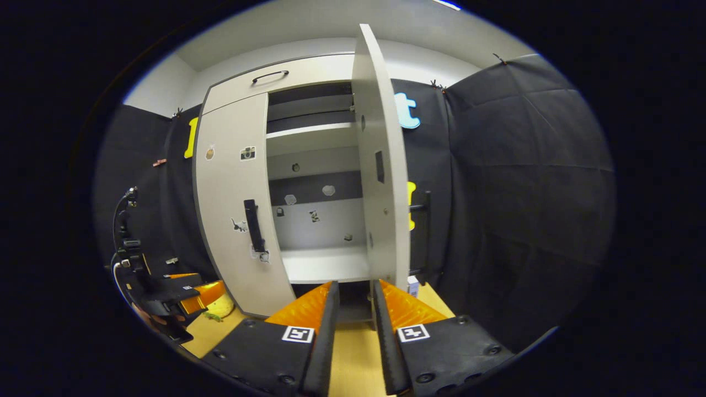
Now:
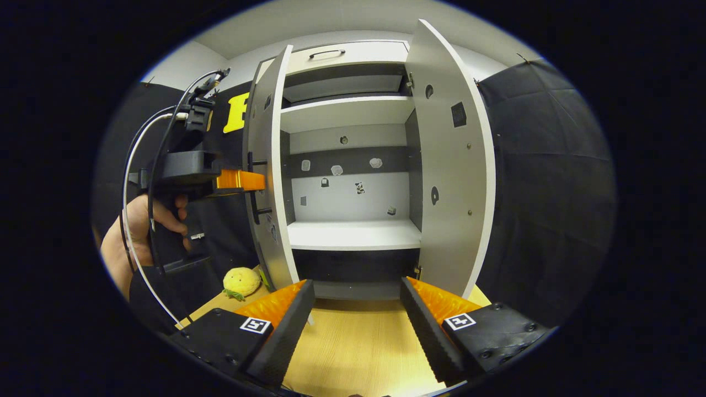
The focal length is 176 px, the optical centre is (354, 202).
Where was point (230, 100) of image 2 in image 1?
[191, 122]
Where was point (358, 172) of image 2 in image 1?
[311, 201]
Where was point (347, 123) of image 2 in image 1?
[298, 149]
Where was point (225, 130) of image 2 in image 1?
[185, 155]
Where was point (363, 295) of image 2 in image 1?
hidden
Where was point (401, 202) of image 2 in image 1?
[356, 228]
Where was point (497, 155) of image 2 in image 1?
[463, 168]
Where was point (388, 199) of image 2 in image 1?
[344, 226]
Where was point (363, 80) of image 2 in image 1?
[312, 102]
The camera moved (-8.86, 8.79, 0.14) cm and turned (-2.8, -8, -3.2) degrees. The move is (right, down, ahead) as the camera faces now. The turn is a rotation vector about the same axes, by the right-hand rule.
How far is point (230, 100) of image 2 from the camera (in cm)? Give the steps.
Match in image 1: (191, 122)
Lens distortion: too large to triangulate
Estimated depth ~ 71.5 cm
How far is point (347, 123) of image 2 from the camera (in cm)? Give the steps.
Match in image 1: (298, 149)
Lens distortion: too large to triangulate
Estimated depth ~ 63.5 cm
